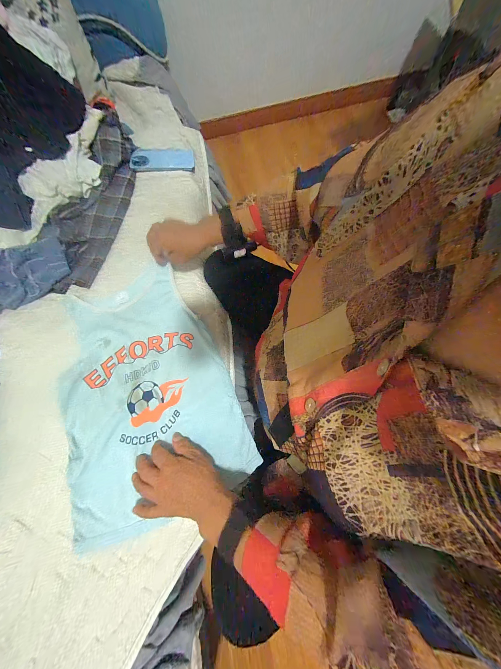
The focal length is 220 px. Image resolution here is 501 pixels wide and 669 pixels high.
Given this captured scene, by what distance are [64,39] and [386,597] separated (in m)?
1.188

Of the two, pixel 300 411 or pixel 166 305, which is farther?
pixel 166 305

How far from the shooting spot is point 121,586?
0.337m

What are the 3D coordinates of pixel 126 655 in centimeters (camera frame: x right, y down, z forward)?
(-17.6, 45.5, 30.8)

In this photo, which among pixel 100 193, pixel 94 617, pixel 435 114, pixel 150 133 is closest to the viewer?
pixel 435 114

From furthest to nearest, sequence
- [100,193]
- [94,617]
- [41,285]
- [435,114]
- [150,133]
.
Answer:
[150,133] > [100,193] > [41,285] > [94,617] > [435,114]

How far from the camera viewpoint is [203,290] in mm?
487

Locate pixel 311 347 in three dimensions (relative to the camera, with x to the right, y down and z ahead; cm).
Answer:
(6.7, 1.4, 23.7)

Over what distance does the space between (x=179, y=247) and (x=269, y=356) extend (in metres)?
0.266

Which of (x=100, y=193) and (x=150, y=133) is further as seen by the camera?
(x=150, y=133)

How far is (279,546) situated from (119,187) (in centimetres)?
76.7

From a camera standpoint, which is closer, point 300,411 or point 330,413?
point 330,413

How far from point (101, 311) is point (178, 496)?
1.261 feet

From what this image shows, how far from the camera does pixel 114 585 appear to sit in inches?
13.32

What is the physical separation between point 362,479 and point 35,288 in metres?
0.664

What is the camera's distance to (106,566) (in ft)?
1.142

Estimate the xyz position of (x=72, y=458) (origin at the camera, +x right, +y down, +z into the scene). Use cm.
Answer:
(-30.4, 21.1, 37.1)

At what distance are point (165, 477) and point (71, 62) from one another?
3.268 ft

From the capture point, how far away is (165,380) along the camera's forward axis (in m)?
0.408

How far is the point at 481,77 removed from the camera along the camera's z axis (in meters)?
0.141

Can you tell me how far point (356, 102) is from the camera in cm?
54.9

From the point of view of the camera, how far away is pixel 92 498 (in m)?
0.349

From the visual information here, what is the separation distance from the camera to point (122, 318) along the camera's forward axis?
457 millimetres
